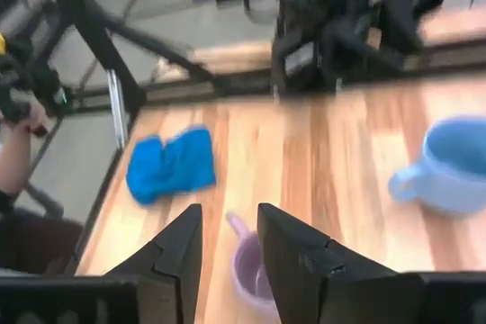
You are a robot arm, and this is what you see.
How much further along its pointing direction must the tool tip go to reach the level of the blue cloth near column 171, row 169?
Around 37 cm to go.
Advance the TCP 50 cm along its approach direction: would it remain short of the sky-blue mug? (Y/N)
N
